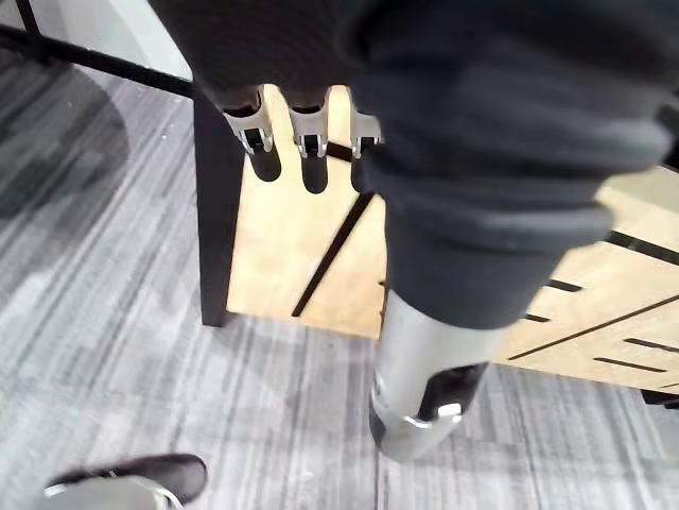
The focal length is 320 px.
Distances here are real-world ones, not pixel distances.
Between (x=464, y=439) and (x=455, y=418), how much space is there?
71.0 centimetres

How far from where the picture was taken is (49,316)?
532 mm

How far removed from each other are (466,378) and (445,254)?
46 mm

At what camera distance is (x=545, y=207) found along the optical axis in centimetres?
6.1

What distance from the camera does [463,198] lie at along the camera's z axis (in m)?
0.06

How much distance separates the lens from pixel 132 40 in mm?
774

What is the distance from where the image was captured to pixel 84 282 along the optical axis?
0.57 m

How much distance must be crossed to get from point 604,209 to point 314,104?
0.310ft

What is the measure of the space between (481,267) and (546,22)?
4.3 centimetres

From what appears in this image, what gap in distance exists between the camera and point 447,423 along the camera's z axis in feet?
0.36

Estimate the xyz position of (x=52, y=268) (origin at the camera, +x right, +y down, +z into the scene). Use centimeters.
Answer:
(-52.0, 0.6, 56.4)

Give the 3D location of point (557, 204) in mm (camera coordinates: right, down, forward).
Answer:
(40, -11, 61)

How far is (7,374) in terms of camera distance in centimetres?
47.7

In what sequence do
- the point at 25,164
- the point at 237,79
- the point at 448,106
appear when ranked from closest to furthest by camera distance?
the point at 448,106
the point at 237,79
the point at 25,164

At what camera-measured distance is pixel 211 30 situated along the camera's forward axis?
0.06m

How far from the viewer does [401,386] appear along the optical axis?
10.4 cm

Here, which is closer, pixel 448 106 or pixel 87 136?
pixel 448 106

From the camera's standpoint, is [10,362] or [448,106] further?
[10,362]

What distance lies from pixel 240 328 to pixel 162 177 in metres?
0.38

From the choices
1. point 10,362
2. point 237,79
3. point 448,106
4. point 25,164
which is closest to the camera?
point 448,106

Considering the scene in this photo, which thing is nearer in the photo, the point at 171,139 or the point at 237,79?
the point at 237,79

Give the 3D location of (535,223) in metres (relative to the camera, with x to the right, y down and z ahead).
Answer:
(0.036, -0.008, 0.062)

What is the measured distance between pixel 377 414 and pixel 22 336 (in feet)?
2.15
